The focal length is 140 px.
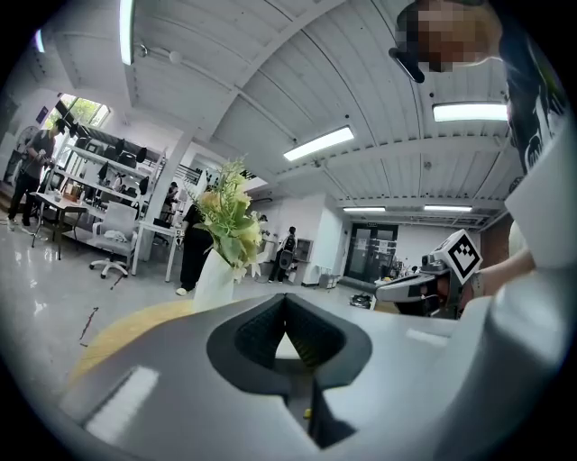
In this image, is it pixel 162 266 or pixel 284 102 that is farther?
pixel 162 266

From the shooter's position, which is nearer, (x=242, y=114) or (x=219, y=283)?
(x=219, y=283)

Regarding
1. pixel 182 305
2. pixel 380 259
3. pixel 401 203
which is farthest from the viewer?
pixel 380 259

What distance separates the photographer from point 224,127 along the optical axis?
7.624 feet

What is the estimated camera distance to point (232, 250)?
17.1cm

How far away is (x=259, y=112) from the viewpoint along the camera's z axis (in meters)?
1.871

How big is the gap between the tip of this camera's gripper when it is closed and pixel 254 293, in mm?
2701

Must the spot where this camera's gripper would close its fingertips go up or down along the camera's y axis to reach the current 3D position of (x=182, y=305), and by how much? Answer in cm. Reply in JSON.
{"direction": "down", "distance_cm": 18.0}

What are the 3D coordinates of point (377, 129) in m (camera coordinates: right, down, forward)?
(1.438, -1.571, 1.612)

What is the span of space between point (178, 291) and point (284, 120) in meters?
3.116

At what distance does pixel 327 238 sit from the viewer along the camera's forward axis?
14.689 ft

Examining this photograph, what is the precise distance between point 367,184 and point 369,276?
3.776 m

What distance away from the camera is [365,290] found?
14.329 ft

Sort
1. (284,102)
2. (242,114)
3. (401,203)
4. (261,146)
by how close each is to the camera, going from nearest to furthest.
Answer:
(284,102), (242,114), (261,146), (401,203)

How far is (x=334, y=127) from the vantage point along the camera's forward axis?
1.859 meters

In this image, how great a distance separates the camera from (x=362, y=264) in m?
5.110

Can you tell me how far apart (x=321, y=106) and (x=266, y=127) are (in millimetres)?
1113

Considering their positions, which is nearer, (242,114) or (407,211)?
(242,114)

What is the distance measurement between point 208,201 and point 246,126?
2929 millimetres

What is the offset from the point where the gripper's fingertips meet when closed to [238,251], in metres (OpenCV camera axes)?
(-0.071, -0.023, 0.066)

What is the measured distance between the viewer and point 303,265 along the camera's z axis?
159.23 inches

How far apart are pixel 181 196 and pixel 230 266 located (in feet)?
28.839

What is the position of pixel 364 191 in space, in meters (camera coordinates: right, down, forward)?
(2.299, -1.096, 3.568)

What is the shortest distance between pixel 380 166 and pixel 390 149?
662 millimetres

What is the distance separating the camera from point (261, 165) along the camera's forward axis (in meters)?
3.584

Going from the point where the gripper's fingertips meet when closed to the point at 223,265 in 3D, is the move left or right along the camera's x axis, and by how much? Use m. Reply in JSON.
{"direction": "left", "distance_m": 0.118}

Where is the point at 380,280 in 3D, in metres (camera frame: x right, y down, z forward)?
(1.628, 0.889, 1.969)
